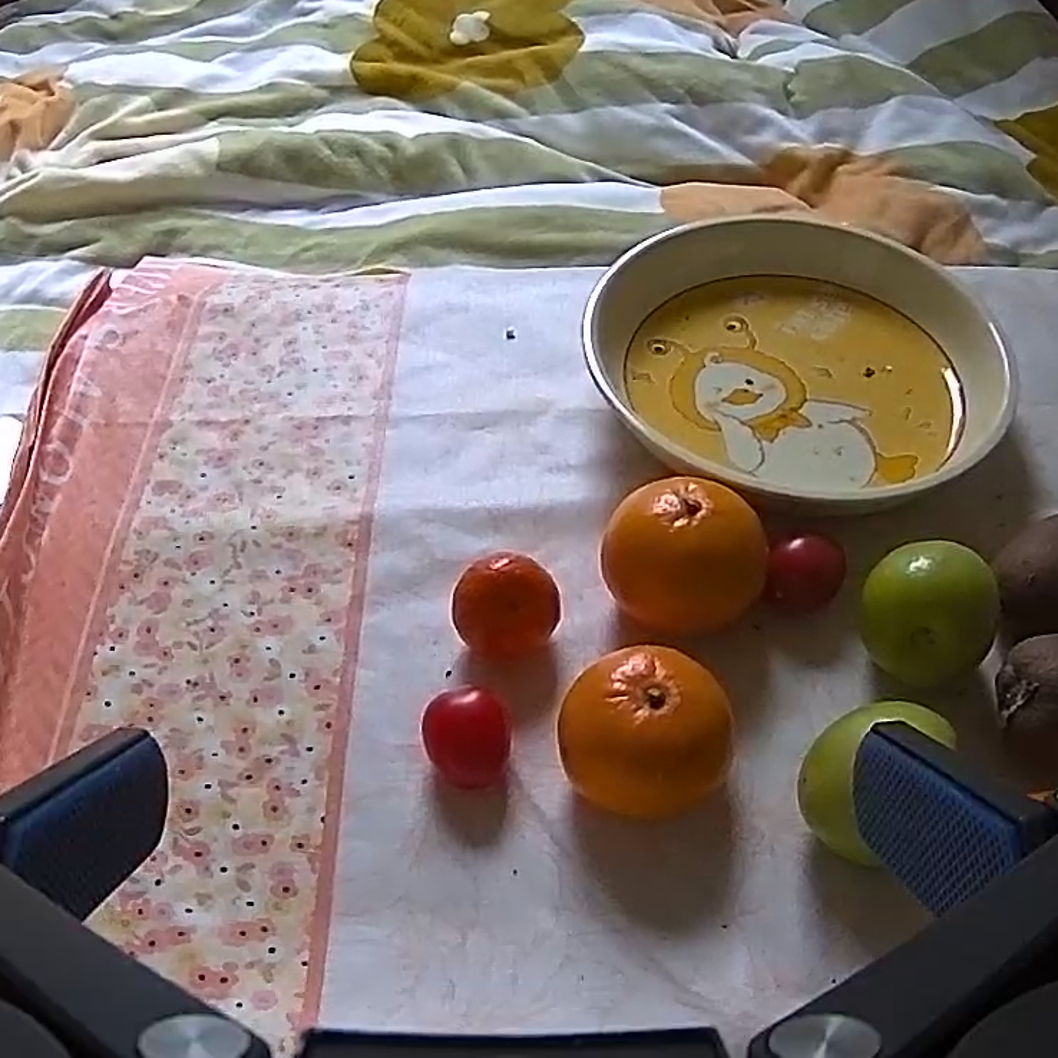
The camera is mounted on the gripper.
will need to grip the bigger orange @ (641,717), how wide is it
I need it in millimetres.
56mm
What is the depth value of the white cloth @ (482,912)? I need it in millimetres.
327mm
